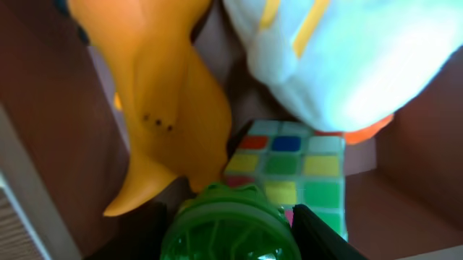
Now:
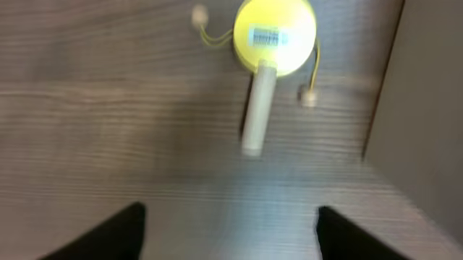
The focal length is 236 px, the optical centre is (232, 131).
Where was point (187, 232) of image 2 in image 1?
out of view
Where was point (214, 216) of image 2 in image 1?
out of view
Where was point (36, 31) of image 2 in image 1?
out of view
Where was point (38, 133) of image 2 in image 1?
out of view
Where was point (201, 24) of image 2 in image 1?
out of view
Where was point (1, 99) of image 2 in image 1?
out of view
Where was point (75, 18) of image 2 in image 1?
out of view
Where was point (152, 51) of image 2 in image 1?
out of view
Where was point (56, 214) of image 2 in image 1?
out of view
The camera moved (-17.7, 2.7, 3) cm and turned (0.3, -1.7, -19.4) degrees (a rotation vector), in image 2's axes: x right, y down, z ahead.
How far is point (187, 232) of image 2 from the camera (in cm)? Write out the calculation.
Same point in image 1: out of view, so can't triangulate
Estimated depth ≈ 20.0 cm
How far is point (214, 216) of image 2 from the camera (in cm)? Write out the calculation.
Same point in image 1: out of view, so can't triangulate
Estimated depth ≈ 19.3 cm
